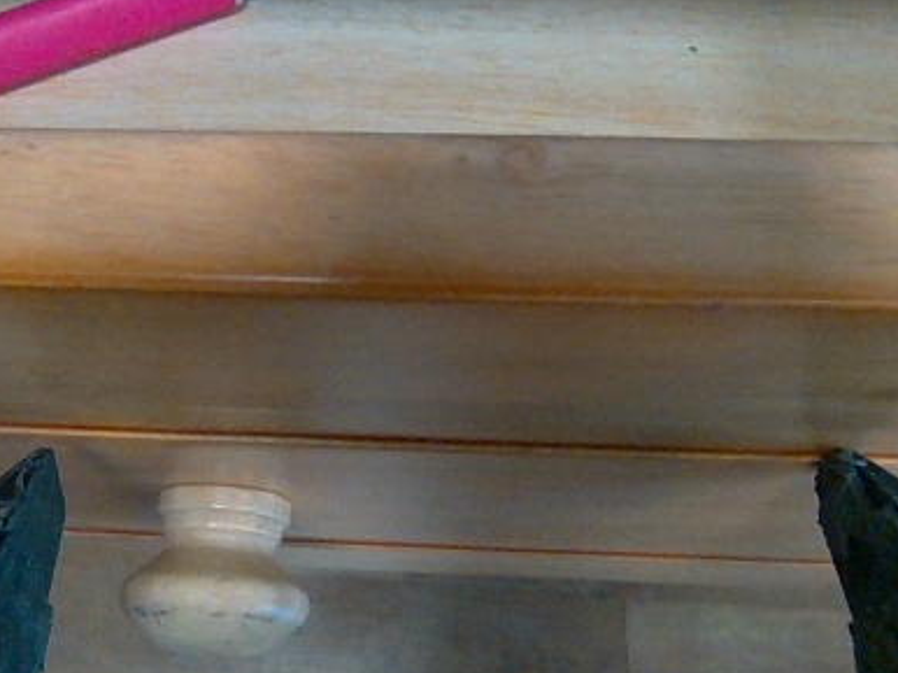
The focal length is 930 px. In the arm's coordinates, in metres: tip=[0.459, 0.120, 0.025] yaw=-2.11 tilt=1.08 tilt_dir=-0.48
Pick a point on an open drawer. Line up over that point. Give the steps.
Open drawer: at (347, 220)
Where the gripper would land: (420, 473)
Offset right in the image ≈ -0.005 m
Offset up in the image ≈ 0.006 m
Image right, in the arm's axes = (cos(yaw), sin(yaw)) = (cos(-2.11), sin(-2.11)) = (-0.513, -0.858)
Image up, in the arm's axes = (-sin(yaw), cos(yaw)) = (0.858, -0.513)
Move = offset right · image right + offset up · image up = -0.005 · (-0.513, -0.858) + 0.006 · (0.858, -0.513) = (0.008, 0.001) m
Target = tip + move = (0.459, 0.120) + (0.008, 0.001) = (0.467, 0.121) m
Distance to move = √(0.008² + 0.001²) = 0.008 m
Lined up before moving (within 0.02 m)? 0.008 < 0.02, so yes
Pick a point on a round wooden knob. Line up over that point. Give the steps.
Round wooden knob: at (212, 564)
Where the gripper would land: (420, 473)
Offset right in the image ≈ -0.025 m
Offset up in the image ≈ -0.008 m
Image right, in the arm's axes = (cos(yaw), sin(yaw)) = (cos(-2.11), sin(-2.11)) = (-0.513, -0.858)
Image up, in the arm's axes = (-sin(yaw), cos(yaw)) = (0.858, -0.513)
Move = offset right · image right + offset up · image up = -0.025 · (-0.513, -0.858) + (-0.008) · (0.858, -0.513) = (0.006, 0.026) m
Target = tip + move = (0.459, 0.120) + (0.006, 0.026) = (0.465, 0.146) m
Distance to move = √(0.006² + 0.026²) = 0.027 m
Lined up before moving (within 0.02 m)? 0.027 ≥ 0.02, so no
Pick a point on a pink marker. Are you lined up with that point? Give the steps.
Pink marker: at (1, 45)
Where the gripper would land: (420, 473)
Offset right in the image ≈ -0.078 m
Offset up in the image ≈ 0.094 m
Image right, in the arm's axes = (cos(yaw), sin(yaw)) = (cos(-2.11), sin(-2.11)) = (-0.513, -0.858)
Image up, in the arm's axes = (-sin(yaw), cos(yaw)) = (0.858, -0.513)
Move = offset right · image right + offset up · image up = -0.078 · (-0.513, -0.858) + 0.094 · (0.858, -0.513) = (0.121, 0.019) m
Target = tip + move = (0.459, 0.120) + (0.121, 0.019) = (0.580, 0.139) m
Distance to move = √(0.121² + 0.019²) = 0.122 m
Lined up (within 0.02 m)? 0.122 ≥ 0.02, so no
